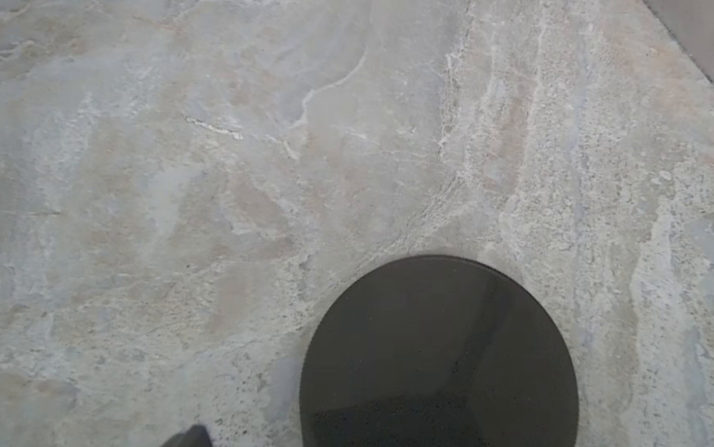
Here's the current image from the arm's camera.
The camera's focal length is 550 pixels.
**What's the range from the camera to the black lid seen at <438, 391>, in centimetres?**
17.4 cm.

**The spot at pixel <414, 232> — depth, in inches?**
9.0 in.

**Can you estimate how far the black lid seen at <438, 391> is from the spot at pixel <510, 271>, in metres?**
0.063 m.

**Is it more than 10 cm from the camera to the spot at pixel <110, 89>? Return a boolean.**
True

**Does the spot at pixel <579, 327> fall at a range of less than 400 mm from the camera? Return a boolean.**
True

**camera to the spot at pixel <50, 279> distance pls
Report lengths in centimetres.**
22.0 cm.

